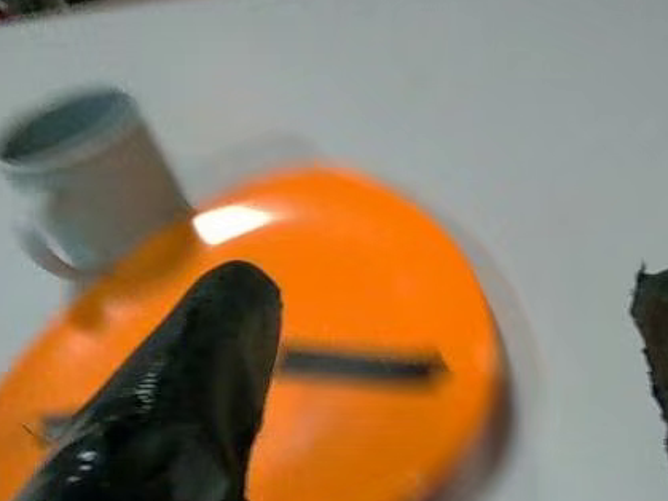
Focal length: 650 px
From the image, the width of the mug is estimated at 7.2 centimeters.
